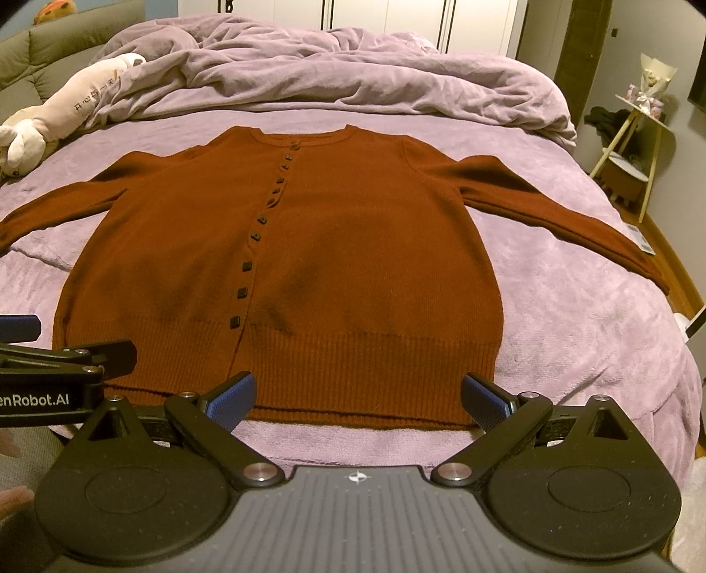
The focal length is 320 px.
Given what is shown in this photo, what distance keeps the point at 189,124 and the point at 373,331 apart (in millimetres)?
691

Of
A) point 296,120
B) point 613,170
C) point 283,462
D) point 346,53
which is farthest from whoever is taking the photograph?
point 613,170

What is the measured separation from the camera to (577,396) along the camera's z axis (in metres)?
0.252

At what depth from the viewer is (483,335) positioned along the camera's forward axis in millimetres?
265

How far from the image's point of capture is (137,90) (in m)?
0.646

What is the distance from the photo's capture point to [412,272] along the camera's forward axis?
1.013ft

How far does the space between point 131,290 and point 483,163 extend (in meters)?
0.495

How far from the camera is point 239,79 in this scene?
2.150 ft

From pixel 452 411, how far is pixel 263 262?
0.701 ft

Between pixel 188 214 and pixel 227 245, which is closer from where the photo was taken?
pixel 227 245

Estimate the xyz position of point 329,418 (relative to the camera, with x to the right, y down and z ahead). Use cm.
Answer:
(-2.0, 9.1, 23.3)

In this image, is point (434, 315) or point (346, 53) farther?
point (346, 53)

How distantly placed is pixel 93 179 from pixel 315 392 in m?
0.566

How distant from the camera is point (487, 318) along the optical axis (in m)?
0.274

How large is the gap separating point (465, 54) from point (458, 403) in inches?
37.76

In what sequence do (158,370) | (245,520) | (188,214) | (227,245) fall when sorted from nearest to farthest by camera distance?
1. (245,520)
2. (158,370)
3. (227,245)
4. (188,214)

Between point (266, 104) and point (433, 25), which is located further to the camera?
point (433, 25)

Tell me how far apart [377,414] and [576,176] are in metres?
0.648

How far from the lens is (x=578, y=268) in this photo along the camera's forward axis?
0.342 meters

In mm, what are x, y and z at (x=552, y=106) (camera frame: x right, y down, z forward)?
(533, -519, 669)

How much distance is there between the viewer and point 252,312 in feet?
0.891

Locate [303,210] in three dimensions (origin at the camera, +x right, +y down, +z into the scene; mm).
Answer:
(-61, -99, 368)

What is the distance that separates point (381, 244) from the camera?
328 millimetres
